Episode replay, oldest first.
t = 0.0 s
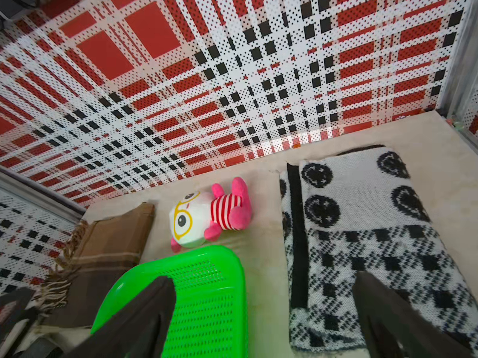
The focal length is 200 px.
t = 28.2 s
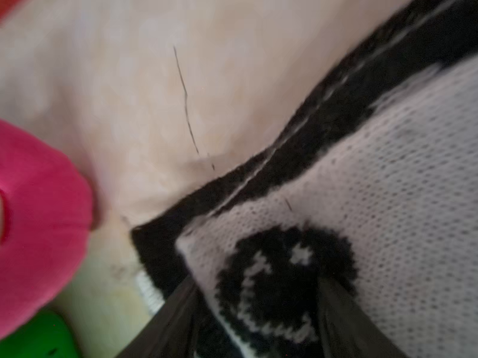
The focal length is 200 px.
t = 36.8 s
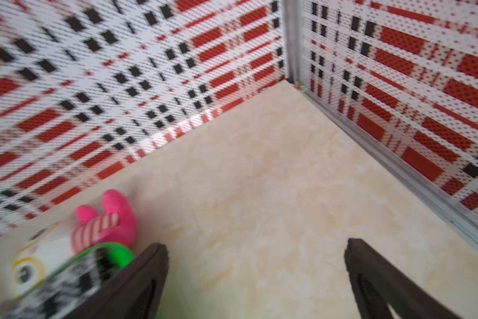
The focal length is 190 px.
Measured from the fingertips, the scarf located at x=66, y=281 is 284 millimetres away.
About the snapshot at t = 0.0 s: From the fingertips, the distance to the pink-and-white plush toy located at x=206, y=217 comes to 363 millimetres.
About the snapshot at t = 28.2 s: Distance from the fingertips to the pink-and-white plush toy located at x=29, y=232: 135 millimetres.
